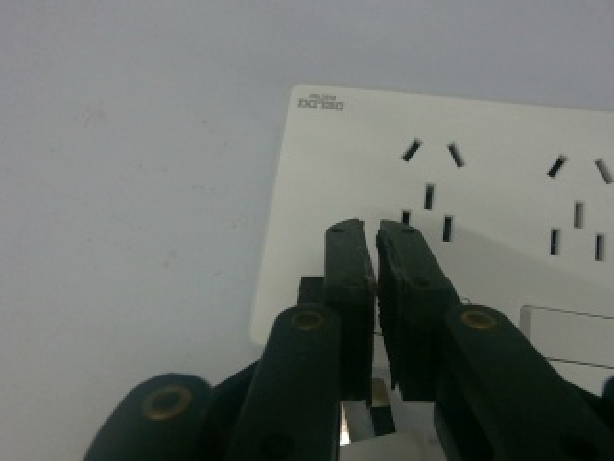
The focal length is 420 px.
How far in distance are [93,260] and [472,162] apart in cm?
14.3

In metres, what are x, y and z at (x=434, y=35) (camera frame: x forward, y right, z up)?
(0.161, 0.050, 0.077)

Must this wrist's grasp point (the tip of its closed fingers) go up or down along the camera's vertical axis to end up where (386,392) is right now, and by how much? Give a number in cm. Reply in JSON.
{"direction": "down", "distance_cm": 3.6}

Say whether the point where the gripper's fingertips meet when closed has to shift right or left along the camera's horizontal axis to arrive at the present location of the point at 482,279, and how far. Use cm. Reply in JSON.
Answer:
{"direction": "right", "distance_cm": 3.6}

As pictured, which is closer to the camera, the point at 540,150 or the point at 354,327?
the point at 354,327

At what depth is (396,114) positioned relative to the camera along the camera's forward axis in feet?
0.433

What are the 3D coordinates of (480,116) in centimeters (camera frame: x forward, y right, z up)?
(12.8, 5.5, 3.6)

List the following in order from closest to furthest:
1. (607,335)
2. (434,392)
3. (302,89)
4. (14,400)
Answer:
1. (434,392)
2. (607,335)
3. (302,89)
4. (14,400)

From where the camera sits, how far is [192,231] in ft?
0.530

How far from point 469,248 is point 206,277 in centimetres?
9.3

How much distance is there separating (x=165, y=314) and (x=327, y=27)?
0.128 meters

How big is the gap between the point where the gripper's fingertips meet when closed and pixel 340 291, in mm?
36

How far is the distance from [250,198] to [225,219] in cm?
1.2

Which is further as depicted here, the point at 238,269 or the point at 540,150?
the point at 238,269

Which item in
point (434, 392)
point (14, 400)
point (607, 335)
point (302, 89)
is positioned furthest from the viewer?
point (14, 400)

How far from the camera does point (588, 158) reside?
120 millimetres

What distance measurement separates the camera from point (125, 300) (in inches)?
6.32

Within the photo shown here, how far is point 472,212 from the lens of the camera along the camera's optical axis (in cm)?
12.3

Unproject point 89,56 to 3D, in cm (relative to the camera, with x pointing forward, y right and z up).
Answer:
(18.2, -9.2, 7.4)

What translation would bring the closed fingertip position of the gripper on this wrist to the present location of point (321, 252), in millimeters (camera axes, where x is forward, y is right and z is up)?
(10, -12, 0)

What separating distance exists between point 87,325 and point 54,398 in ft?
0.092

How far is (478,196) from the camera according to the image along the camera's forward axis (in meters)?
0.123

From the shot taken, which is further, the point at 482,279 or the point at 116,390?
the point at 116,390

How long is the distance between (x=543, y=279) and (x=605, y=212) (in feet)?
0.090

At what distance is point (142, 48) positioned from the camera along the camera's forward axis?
0.179 m

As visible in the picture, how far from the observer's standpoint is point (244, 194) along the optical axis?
0.528 ft

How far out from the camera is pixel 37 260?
16.9 cm
